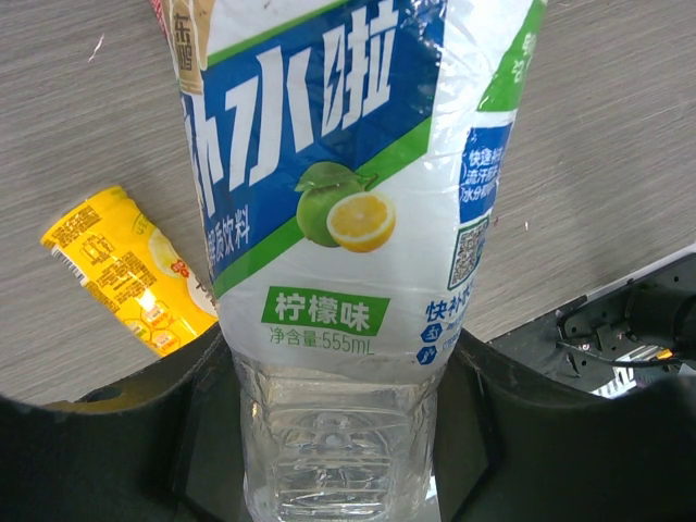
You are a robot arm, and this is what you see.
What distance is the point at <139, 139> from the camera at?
roughly 35.4 cm
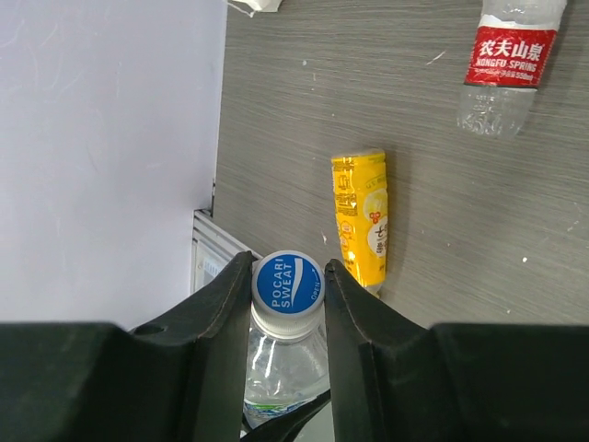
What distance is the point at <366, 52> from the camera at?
roughly 46.6 cm
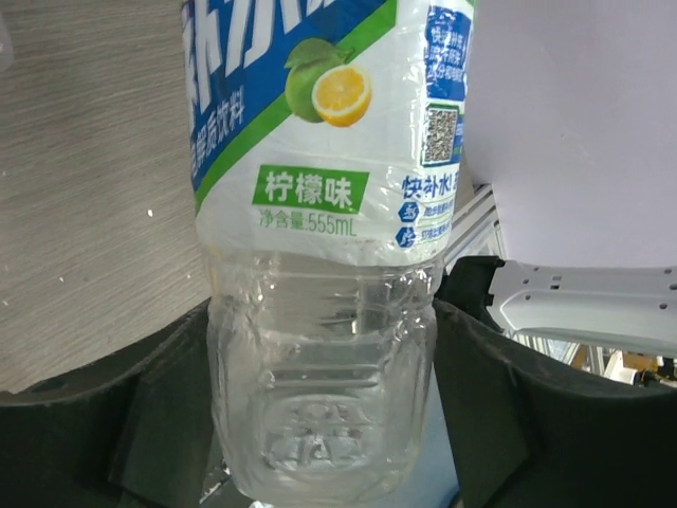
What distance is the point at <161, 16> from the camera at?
roughly 33.9 cm
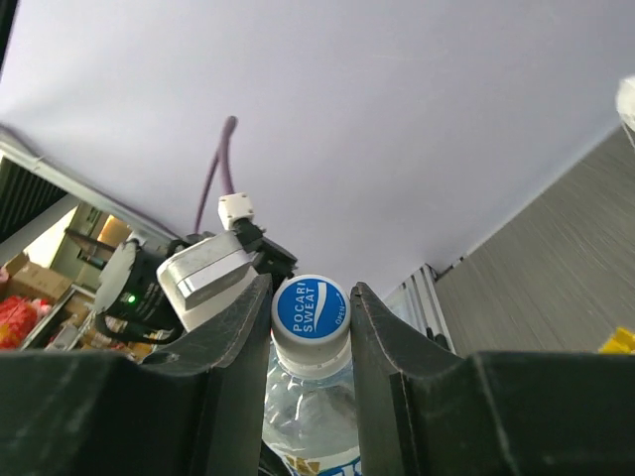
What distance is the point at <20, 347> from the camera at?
roughly 307.6 cm
